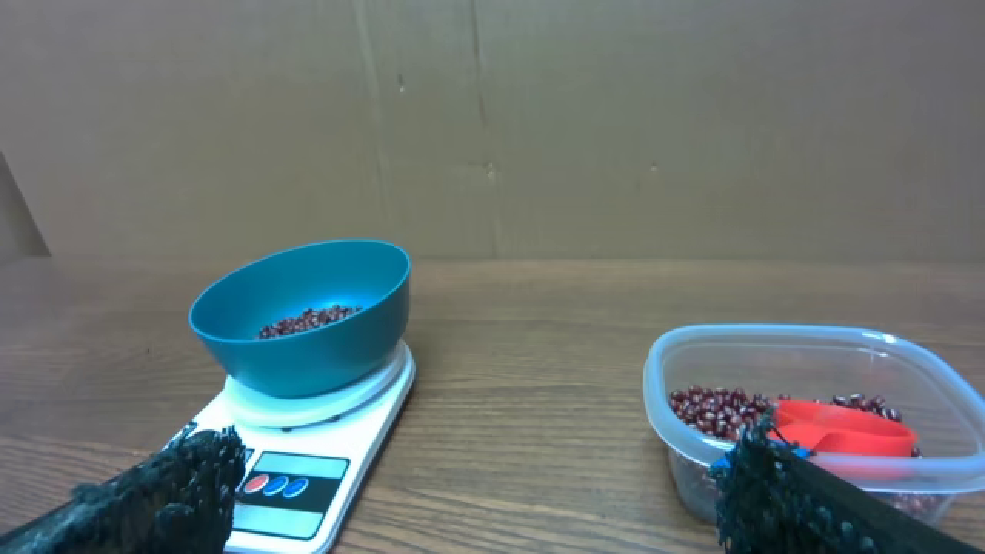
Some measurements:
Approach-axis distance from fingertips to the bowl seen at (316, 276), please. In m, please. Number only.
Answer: 0.346
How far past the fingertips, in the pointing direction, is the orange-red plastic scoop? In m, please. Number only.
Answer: 0.122
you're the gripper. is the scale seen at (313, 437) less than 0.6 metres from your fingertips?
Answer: Yes.
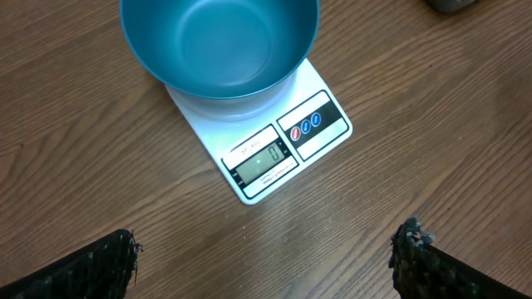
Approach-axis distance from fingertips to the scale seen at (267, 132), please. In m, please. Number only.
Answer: 0.202
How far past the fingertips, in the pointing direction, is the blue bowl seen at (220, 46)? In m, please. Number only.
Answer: 0.231
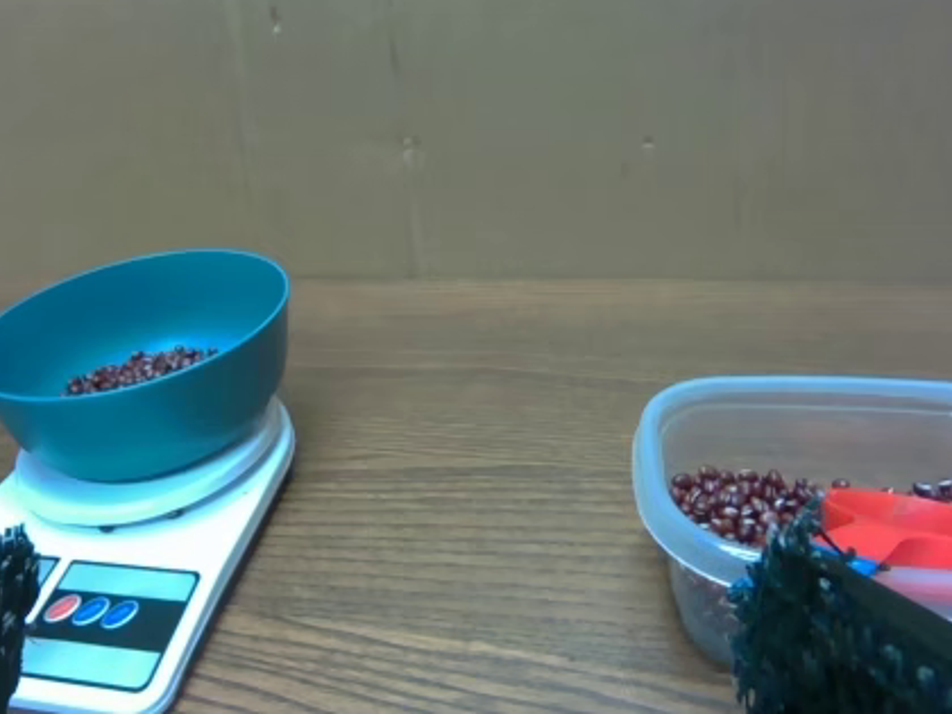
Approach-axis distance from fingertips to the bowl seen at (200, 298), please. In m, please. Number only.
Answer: 0.350
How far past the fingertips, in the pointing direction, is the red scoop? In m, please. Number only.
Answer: 0.122
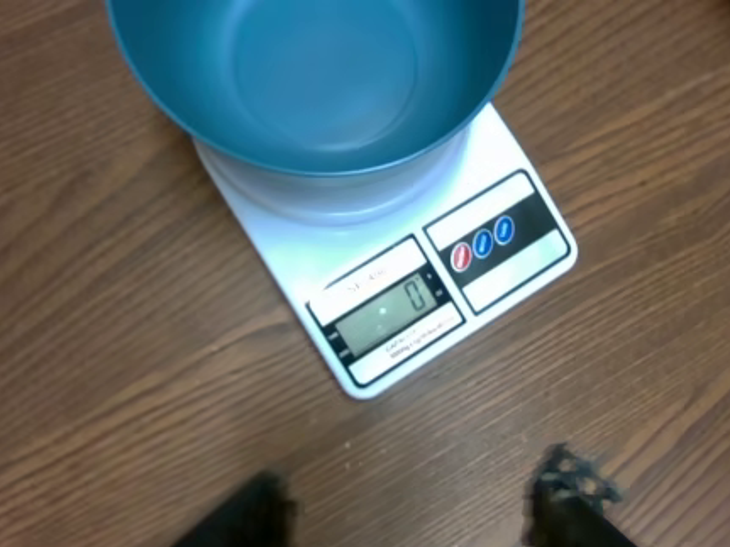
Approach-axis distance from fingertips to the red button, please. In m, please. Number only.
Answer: 0.207
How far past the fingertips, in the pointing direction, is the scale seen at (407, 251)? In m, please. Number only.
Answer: 0.203
